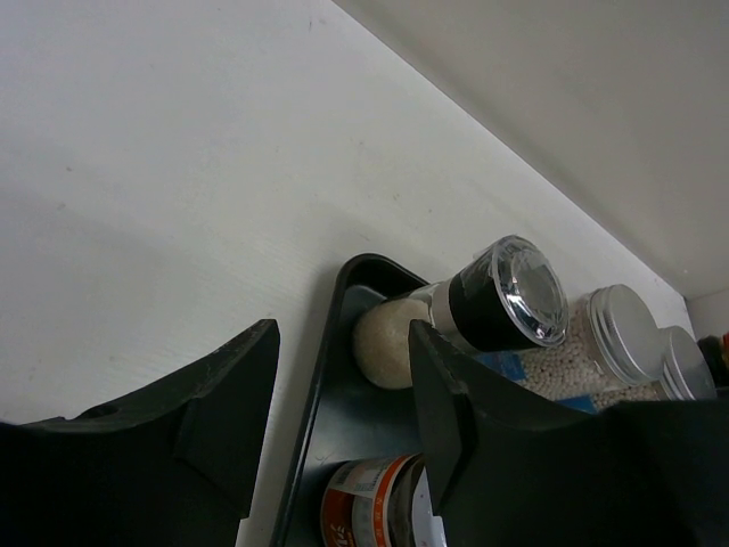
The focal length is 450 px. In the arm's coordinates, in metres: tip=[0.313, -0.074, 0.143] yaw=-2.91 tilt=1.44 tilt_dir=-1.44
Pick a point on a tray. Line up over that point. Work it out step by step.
Tray: at (355, 421)
Going straight down, the gripper lands at: (202, 406)
Offset right in the image ≈ 0.101 m
Offset up in the image ≈ 0.006 m, ignoring height (the point only appears below the landing spot because of the viewpoint)
Image right, in the arm's axes = (cos(yaw), sin(yaw)) = (cos(-2.91), sin(-2.91)) = (-0.973, -0.230)
Image up, in the arm's axes = (-sin(yaw), cos(yaw)) = (0.230, -0.973)
Move = offset right × image right + offset up × image up = 0.101 × (-0.973, -0.230) + 0.006 × (0.230, -0.973) = (-0.097, -0.029) m
Target = tip + move = (0.313, -0.074) + (-0.097, -0.029) = (0.216, -0.103) m
Length of the move = √((-0.097)² + (-0.029)²) = 0.101 m
Lined up before the move (within 0.02 m)? 0.101 ≥ 0.02, so no
